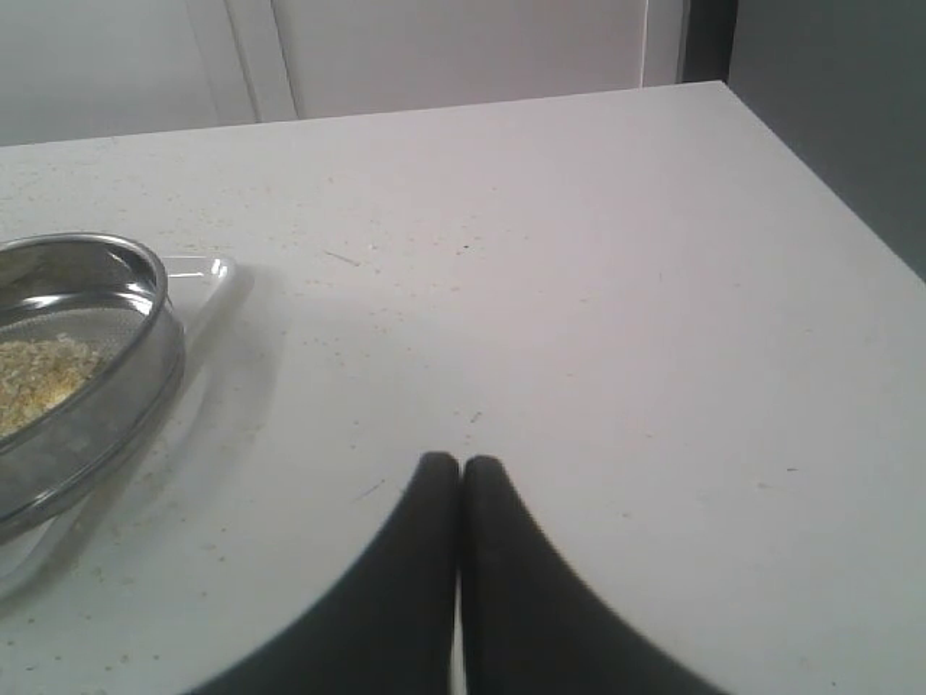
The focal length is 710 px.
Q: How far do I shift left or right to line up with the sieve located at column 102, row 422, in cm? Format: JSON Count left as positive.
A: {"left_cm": 15.2}
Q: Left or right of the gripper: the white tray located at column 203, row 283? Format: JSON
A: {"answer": "left"}
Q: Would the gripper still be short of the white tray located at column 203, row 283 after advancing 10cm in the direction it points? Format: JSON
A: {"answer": true}
